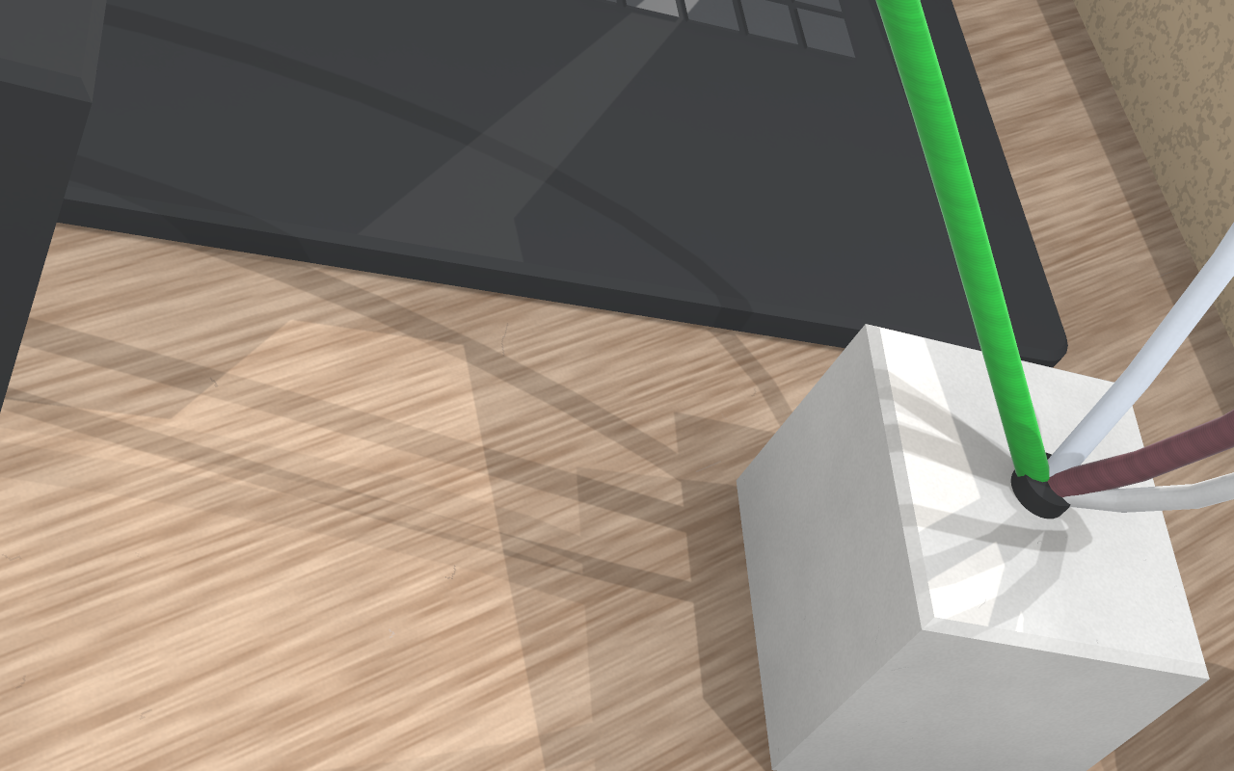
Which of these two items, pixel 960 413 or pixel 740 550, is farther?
pixel 740 550

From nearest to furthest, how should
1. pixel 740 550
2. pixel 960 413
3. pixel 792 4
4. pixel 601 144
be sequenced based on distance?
1. pixel 960 413
2. pixel 740 550
3. pixel 601 144
4. pixel 792 4

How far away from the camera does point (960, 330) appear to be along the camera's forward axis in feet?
1.640

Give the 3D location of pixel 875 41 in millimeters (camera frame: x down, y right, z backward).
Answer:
(-101, 76, -561)

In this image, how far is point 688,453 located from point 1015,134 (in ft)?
0.634

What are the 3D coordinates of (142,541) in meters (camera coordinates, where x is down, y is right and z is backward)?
(0.031, -0.094, -0.378)

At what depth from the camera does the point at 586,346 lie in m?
0.458

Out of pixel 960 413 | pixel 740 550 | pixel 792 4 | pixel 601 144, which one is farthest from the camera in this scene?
pixel 792 4

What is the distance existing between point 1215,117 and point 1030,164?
0.059m

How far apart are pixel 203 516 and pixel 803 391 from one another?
16.2cm

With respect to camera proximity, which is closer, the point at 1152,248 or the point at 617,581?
the point at 617,581

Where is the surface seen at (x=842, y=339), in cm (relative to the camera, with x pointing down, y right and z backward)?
(-1.2, 5.8, -48.9)

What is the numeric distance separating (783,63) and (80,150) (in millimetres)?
208

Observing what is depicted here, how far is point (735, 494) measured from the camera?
1.476 ft

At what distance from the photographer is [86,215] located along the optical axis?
0.412 m

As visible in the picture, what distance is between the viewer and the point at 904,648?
1.201ft

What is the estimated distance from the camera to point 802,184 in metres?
0.509

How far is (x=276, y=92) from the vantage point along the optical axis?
0.449 metres

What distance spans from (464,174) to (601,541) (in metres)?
0.097

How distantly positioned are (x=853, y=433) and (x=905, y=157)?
15.6 cm

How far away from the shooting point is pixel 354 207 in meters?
0.437

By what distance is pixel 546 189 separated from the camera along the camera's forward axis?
467 millimetres

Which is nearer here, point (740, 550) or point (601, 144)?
point (740, 550)
